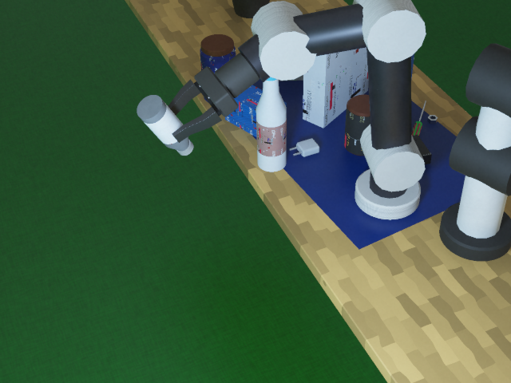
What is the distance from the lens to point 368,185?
62.47 inches

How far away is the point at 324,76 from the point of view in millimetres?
1692

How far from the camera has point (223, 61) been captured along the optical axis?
1.771 m

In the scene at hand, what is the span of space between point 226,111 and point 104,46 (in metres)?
1.960

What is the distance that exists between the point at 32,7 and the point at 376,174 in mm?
2423

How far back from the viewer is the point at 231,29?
210.1 cm

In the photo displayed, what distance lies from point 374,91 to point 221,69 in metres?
0.265

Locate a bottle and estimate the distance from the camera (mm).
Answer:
(271, 128), 1602 mm

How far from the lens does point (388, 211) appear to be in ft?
5.072

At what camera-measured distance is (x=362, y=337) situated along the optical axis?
1366mm

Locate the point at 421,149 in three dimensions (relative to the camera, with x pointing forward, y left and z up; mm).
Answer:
(1680, -341, 86)

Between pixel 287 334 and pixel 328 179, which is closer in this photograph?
pixel 328 179

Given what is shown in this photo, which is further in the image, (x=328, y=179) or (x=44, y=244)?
(x=44, y=244)

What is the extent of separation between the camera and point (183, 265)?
92.11 inches

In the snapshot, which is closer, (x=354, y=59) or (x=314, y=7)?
(x=354, y=59)

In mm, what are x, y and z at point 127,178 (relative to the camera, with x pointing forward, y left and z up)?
(2630, 413, 42)

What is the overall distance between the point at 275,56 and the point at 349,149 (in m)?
0.403

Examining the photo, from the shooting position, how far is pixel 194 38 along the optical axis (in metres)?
2.073
